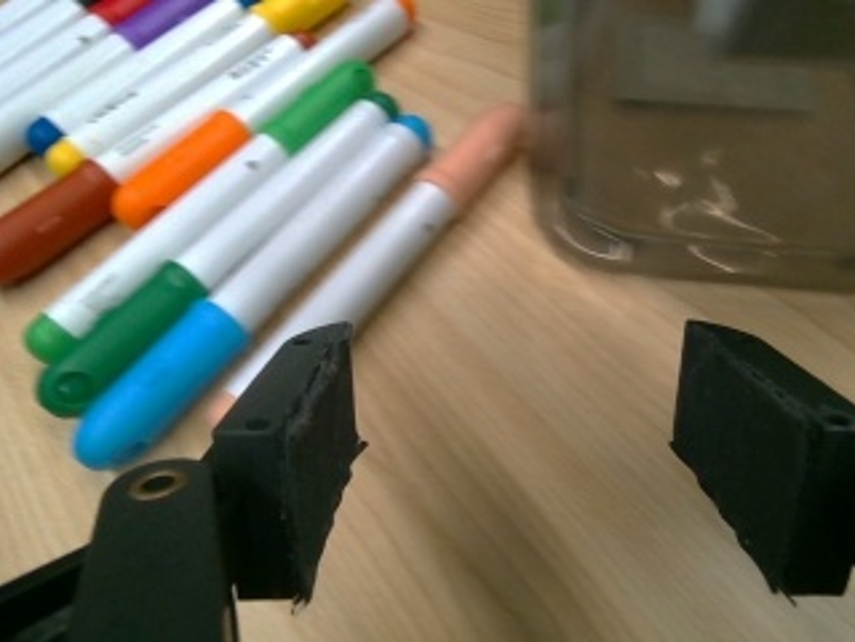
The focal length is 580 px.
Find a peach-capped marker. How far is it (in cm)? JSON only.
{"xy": [458, 175], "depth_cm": 18.2}
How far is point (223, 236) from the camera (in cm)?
16.4
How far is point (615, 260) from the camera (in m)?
0.17
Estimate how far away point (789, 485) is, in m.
0.07
